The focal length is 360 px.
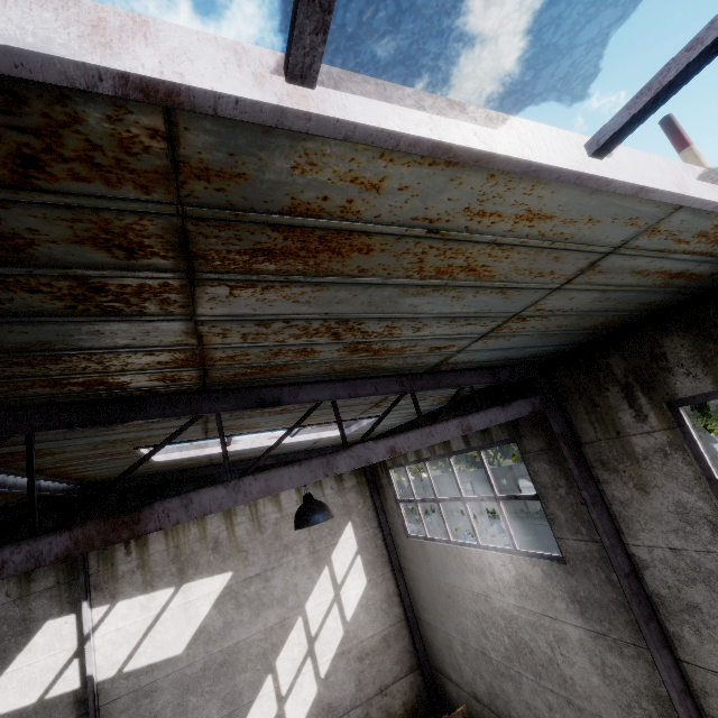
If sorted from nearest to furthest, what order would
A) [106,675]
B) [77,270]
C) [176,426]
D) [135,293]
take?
[77,270]
[135,293]
[176,426]
[106,675]

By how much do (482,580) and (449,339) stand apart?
6.66 meters

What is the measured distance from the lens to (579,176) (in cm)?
166

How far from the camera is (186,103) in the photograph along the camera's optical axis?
1.04 metres

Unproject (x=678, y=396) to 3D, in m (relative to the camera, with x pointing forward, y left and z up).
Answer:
(4.09, -3.63, -0.43)

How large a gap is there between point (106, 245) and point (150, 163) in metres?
0.53

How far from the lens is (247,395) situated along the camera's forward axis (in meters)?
3.88

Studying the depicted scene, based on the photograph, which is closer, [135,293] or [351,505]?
[135,293]

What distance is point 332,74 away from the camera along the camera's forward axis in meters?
1.25

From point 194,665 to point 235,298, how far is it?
35.9ft

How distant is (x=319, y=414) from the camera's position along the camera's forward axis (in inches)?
244

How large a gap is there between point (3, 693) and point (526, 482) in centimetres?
2883

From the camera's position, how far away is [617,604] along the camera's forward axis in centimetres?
511

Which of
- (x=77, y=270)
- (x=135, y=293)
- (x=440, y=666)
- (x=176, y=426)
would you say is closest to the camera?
(x=77, y=270)

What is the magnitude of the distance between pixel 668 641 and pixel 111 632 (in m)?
11.0

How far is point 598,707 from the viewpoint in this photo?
5652mm

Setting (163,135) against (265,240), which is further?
(265,240)

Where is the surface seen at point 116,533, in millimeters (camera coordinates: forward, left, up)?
(3078, 2083, -1496)

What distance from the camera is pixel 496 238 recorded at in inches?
82.3

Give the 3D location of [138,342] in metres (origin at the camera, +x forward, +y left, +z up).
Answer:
(2.46, 1.51, 0.11)

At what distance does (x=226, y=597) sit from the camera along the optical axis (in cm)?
960

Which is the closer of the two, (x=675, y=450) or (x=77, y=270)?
(x=77, y=270)

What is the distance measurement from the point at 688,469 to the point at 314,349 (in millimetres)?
4469
